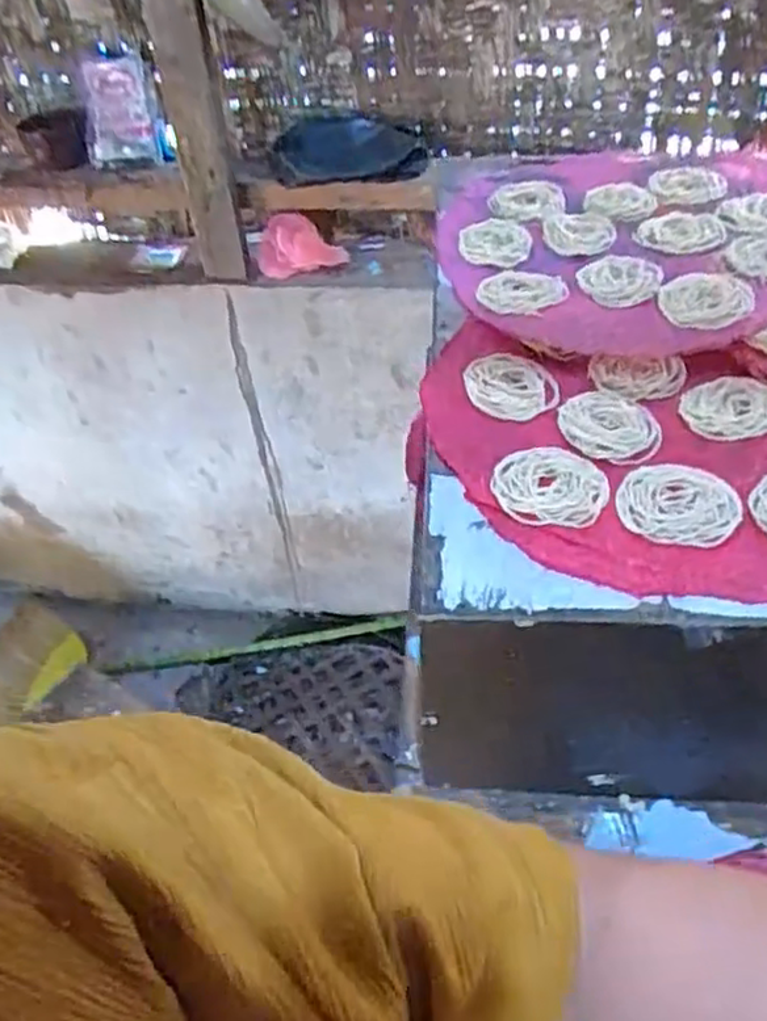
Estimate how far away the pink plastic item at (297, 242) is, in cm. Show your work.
Edges: (256, 254), (349, 254)
Actual span ≈ 13.0 cm
Span in the image = 349 - 256 = 93 px
Focal length ≈ 820 px
Distance = focal length · actual span / span in the image = 820 · 13.0 / 93 = 114.6 cm
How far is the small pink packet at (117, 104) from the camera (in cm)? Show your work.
Edges: (114, 58), (127, 166)
Actual span ≈ 14.4 cm
Span in the image = √((127 - 114)² + (166 - 58)²) = 109 px
Distance = focal length · actual span / span in the image = 820 · 14.4 / 109 = 108.3 cm
